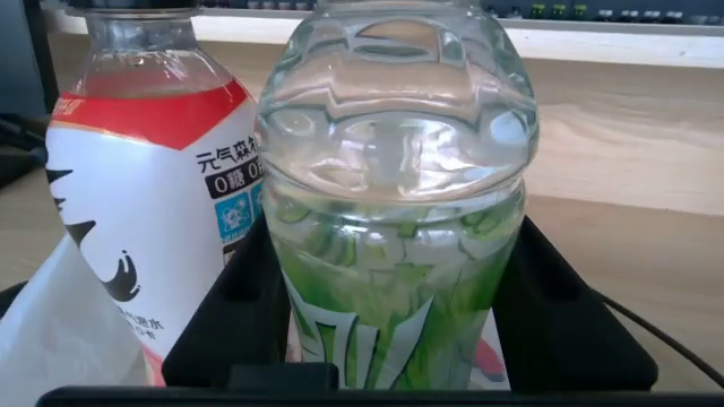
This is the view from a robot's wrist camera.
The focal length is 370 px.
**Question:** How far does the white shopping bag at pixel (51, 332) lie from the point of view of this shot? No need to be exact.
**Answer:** 5in or so.

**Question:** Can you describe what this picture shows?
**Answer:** A clear bottle with a green design sits between black gripper fingers, next to a drink bottle with a red and white label, on a light wooden surface.

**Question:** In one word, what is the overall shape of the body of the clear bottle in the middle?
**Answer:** Cylindrical

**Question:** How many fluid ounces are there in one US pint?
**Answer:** 16 fluid ounces

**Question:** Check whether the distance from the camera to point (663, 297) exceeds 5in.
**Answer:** yes

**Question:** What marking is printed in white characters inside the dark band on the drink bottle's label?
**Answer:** A zero followed by Chinese characters

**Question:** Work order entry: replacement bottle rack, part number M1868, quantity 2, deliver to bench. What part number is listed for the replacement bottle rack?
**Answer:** The part number listed is M1868.

